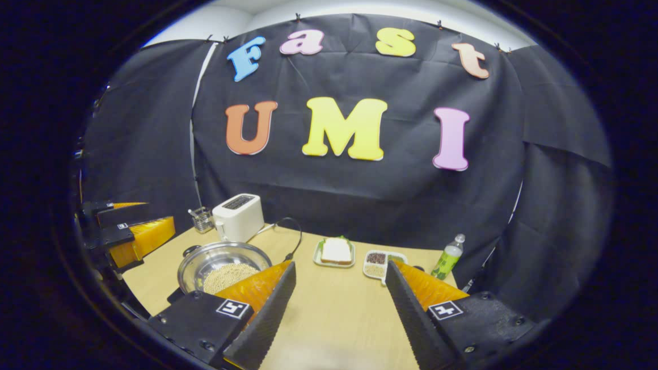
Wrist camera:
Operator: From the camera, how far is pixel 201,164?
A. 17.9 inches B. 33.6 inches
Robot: B
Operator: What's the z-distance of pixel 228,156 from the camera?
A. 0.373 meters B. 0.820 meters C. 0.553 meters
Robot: B
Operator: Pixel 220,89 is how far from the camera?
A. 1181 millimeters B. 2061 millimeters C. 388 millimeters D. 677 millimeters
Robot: D
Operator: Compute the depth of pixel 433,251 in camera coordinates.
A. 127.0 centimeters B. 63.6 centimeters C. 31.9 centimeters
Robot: B
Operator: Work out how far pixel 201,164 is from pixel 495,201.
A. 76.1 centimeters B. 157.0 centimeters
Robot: B
